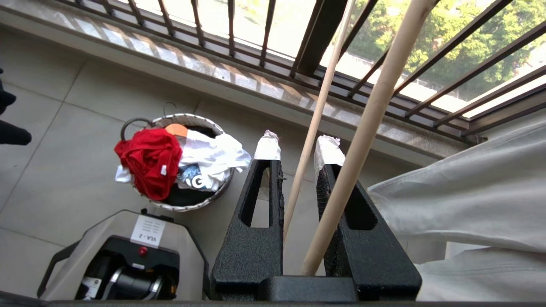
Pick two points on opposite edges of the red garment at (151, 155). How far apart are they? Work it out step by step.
Physical span ≈ 21.8 cm
Edge pixels: (137, 131), (170, 188)
Apparent span = √((170 − 137)² + (188 − 131)²) = 66 px
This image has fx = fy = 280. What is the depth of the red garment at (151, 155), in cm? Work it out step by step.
Depth = focal length × physical span / apparent span = 280 × 21.8 / 66 = 92.5 cm
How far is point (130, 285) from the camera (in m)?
1.010
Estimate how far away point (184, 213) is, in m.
1.266
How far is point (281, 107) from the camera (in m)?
1.214
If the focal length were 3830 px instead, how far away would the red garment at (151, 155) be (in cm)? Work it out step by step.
Depth = focal length × physical span / apparent span = 3830 × 21.8 / 66 = 1265.1 cm
